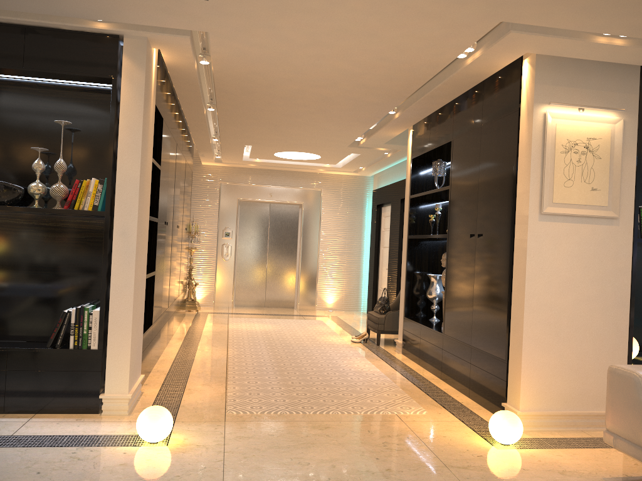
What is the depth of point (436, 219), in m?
6.169
